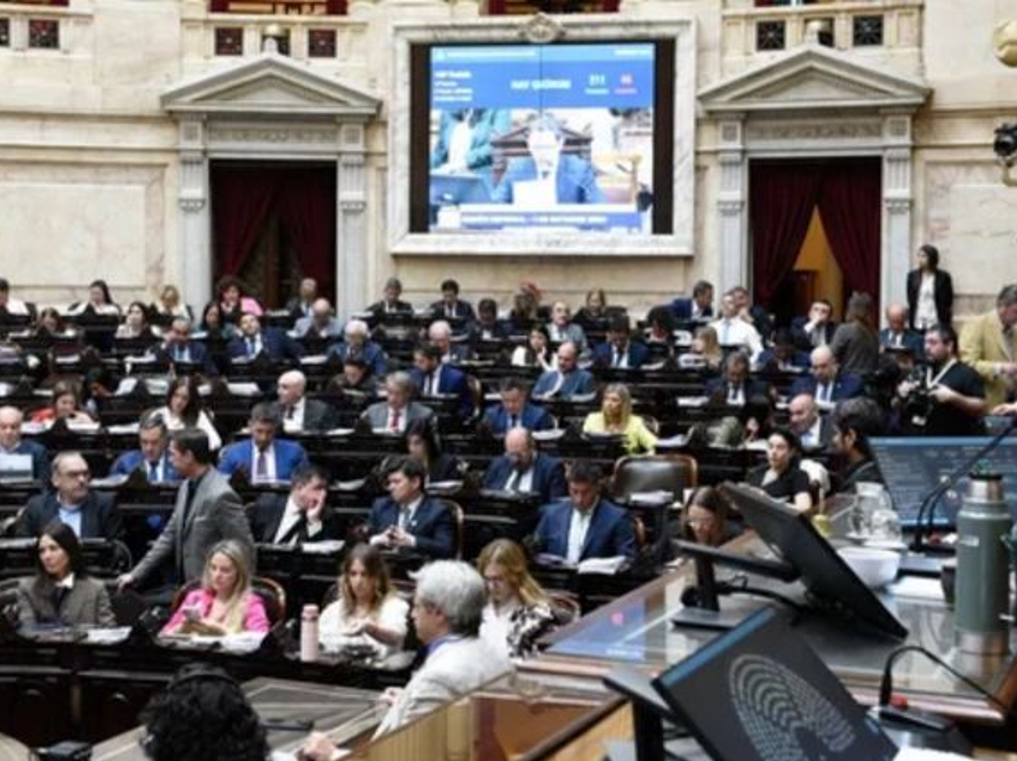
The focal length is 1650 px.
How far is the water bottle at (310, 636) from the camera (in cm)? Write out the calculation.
Endpoints: (309, 604), (309, 661)
True size: about 22.8 cm
Apparent size = 661 - 604 = 57 px
Depth = focal length * true size / apparent size = 1650 * 22.8 / 57 = 660.0 cm
